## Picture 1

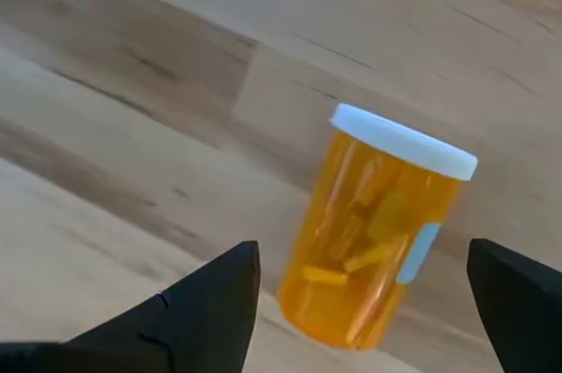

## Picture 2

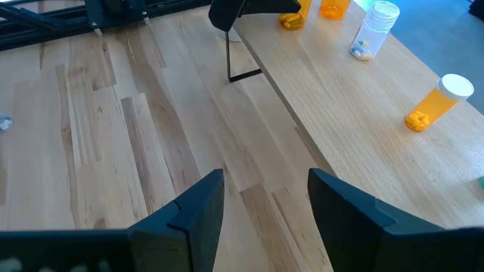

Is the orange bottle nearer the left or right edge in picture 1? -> right
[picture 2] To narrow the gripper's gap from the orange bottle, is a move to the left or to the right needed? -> right
